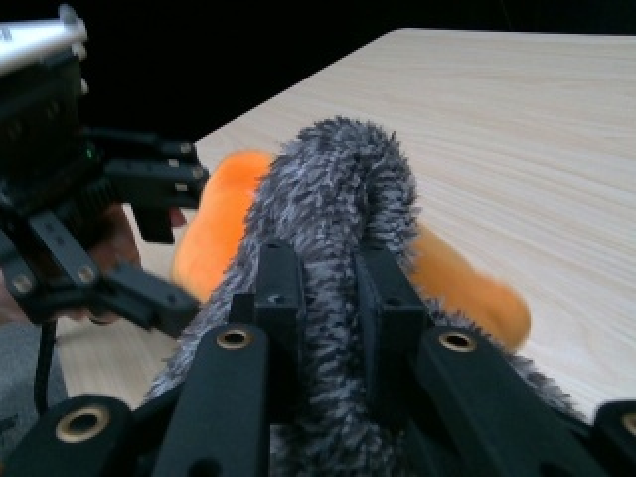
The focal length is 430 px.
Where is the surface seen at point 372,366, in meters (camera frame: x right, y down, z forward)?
(0.009, 0.022, 0.075)

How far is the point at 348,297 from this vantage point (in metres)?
0.086

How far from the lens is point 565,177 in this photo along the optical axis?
32.1 cm

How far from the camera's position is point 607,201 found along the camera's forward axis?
294 mm

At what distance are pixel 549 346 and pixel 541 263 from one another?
59 mm

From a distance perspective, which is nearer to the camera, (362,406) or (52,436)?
(52,436)

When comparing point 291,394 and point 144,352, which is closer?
point 291,394

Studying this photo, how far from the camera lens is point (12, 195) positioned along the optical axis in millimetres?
169

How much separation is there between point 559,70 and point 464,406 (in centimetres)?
47.5

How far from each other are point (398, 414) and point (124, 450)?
4.5cm

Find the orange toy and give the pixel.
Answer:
(462, 285)

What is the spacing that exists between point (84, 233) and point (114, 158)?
0.130 ft

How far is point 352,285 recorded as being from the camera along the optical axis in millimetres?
88

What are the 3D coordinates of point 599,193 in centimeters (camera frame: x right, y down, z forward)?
(18.3, -2.9, 30.0)

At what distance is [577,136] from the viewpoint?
0.354 m

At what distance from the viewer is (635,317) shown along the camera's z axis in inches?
9.06

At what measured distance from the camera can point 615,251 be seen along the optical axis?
0.864 feet

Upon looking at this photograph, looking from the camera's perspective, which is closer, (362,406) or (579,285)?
(362,406)
